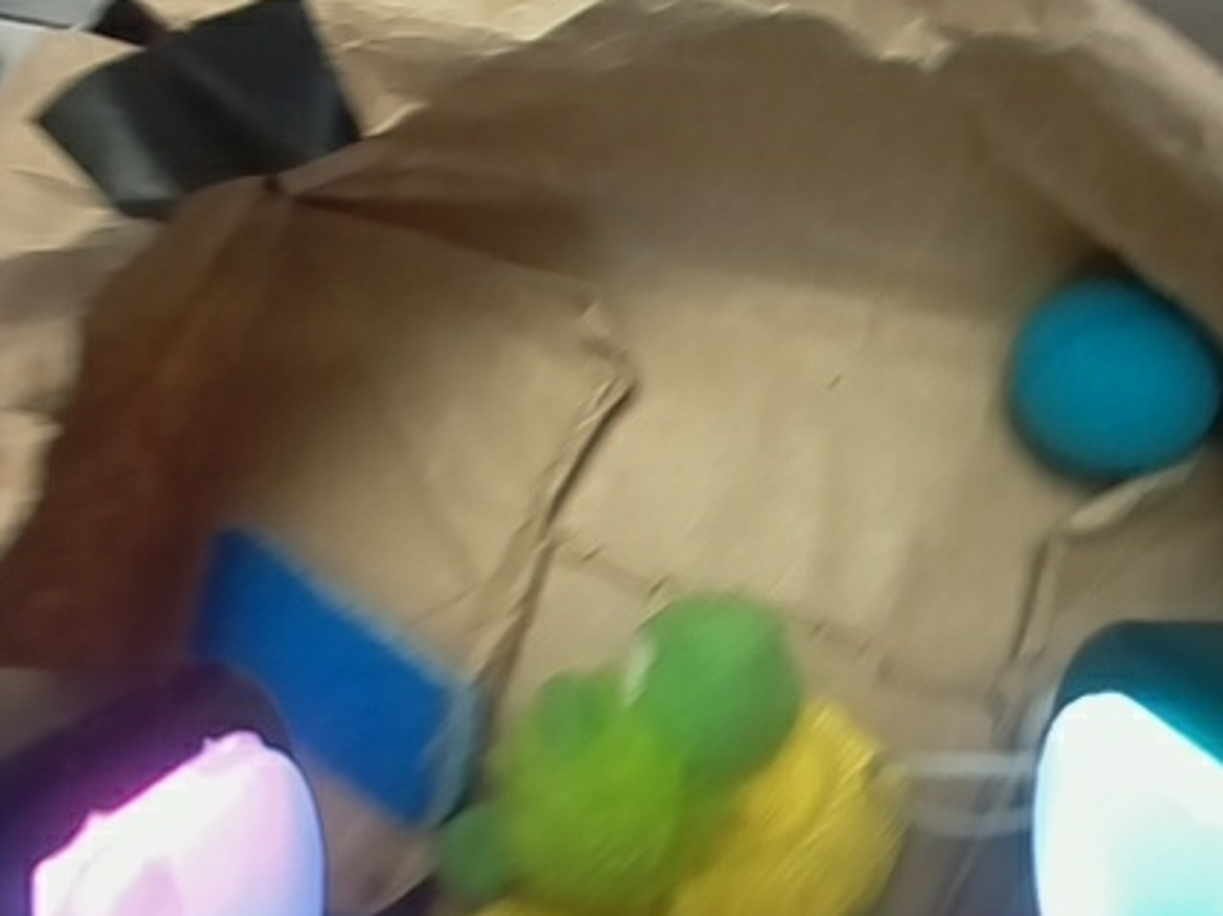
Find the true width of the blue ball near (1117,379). ~3.9 cm
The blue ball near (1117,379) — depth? ~18.0 cm
